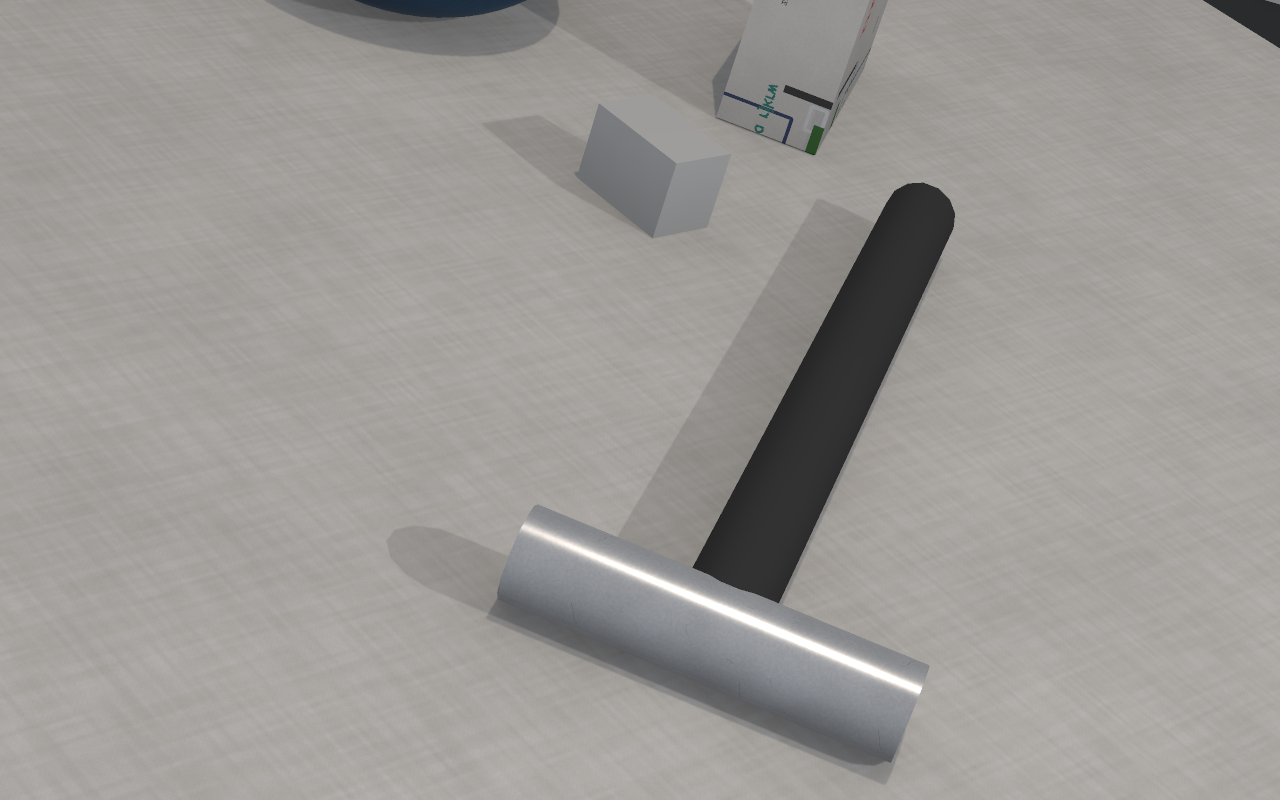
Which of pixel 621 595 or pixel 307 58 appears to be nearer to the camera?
pixel 621 595

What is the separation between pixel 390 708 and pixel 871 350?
231mm

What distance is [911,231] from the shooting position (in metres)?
0.89

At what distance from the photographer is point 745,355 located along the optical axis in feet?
2.78

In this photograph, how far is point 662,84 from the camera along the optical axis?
998mm

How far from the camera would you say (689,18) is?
1055 mm

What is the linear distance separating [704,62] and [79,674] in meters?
0.46

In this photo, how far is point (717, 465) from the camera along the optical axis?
0.79 metres

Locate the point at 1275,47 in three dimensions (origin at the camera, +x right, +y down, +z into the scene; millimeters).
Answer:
(287, -159, 1210)

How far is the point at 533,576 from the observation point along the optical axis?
68.7cm

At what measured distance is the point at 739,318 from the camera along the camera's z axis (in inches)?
34.06

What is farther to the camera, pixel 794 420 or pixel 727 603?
pixel 794 420

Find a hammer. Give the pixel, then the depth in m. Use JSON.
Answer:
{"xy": [764, 528], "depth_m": 0.720}

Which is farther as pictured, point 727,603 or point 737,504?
point 737,504

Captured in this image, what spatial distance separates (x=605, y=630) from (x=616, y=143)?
25.5cm

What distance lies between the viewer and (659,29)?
1039 mm

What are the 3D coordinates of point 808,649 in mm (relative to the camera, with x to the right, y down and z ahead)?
(43, 63, 680)

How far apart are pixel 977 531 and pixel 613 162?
192 mm
